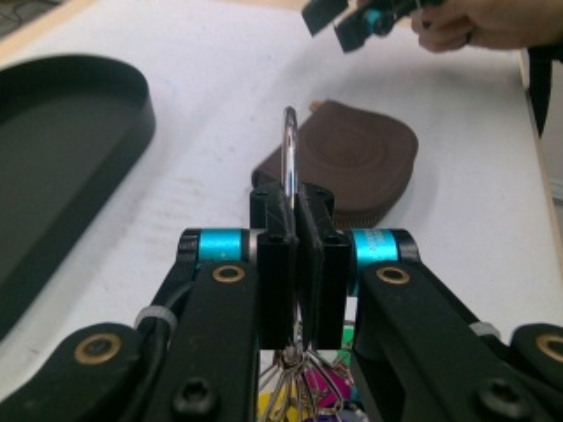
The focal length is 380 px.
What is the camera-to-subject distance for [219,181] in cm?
27.4

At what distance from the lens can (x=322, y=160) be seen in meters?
0.251

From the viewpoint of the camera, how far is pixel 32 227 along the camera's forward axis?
24.0 cm

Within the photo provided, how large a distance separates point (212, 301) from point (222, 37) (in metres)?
0.413

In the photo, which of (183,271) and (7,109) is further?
(7,109)

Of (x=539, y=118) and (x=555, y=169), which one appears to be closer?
(x=539, y=118)

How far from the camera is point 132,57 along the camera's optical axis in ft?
1.272

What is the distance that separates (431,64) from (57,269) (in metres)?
0.382

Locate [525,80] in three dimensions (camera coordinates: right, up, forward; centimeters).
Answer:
(23.6, 12.7, 38.5)

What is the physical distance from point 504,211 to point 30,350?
301 millimetres

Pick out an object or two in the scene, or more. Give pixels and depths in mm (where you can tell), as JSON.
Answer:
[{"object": "pouch", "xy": [349, 162], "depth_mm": 251}, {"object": "large metal key ring", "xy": [287, 159]}]

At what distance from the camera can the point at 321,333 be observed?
0.087m

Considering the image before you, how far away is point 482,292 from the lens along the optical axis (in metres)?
0.227

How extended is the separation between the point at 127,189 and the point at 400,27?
36.3cm

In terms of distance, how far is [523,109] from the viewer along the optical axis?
34.9cm

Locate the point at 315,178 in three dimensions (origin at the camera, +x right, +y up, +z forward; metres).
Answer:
(0.021, 0.020, 0.239)

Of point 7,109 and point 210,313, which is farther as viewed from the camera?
point 7,109

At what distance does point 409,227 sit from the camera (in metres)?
0.255
